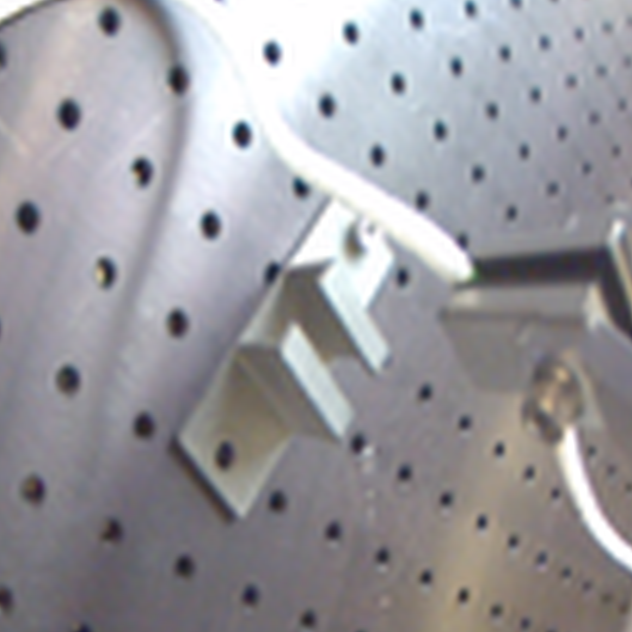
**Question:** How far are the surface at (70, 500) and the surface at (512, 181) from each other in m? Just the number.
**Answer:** 0.205

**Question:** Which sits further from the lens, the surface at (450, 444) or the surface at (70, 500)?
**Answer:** surface at (450, 444)

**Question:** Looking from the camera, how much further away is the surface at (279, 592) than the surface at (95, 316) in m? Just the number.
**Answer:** 0.034

